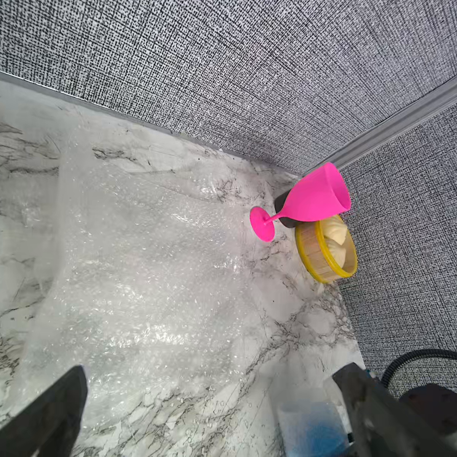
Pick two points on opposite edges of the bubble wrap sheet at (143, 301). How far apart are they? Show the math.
True size: about 27.0 cm
Edge pixels: (54, 283), (243, 322)
Apparent size = sqrt((243 - 54)^2 + (322 - 283)^2) = 193 px
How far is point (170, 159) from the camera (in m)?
0.430
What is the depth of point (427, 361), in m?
0.582
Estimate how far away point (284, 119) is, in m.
0.549
